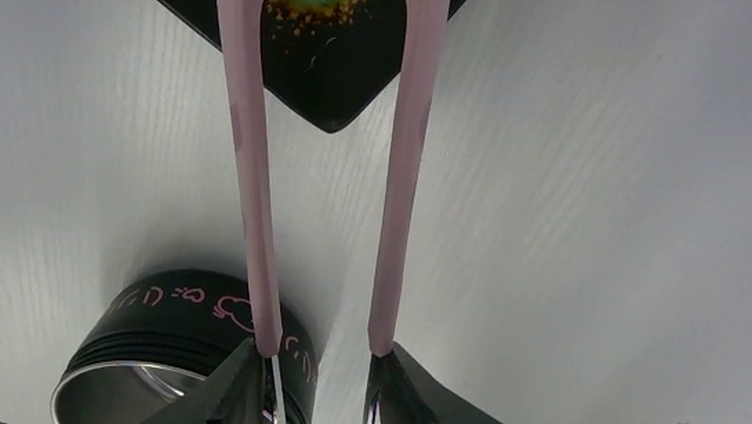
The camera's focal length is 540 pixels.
The dark tray @ column 331, row 22 lies at roughly 6.6 inches from the camera.
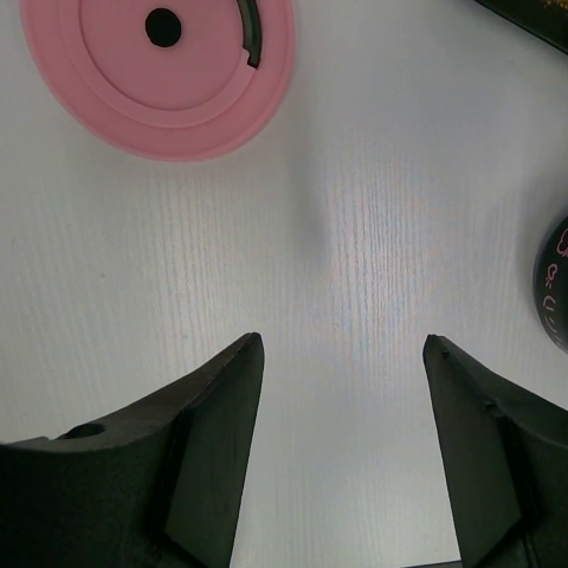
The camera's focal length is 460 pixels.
The pink lid @ column 170, row 79 lies at roughly 8.7 inches from the camera.
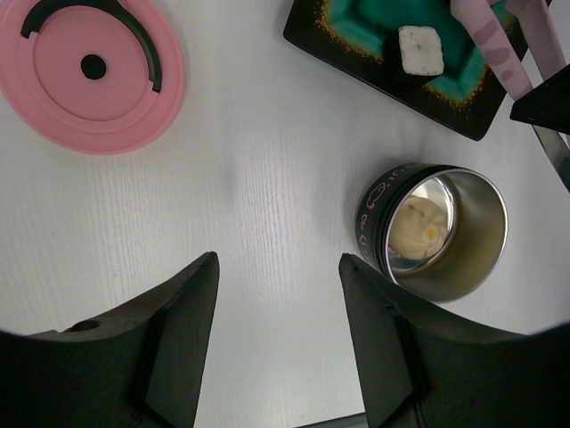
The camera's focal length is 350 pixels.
The pink lid @ column 92, row 71 lies at roughly 9.5 inches from the camera.
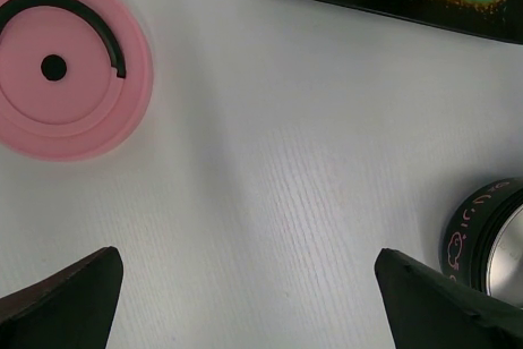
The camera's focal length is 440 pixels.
The pink lid @ column 56, row 65 lies at roughly 11.2 inches from the camera.
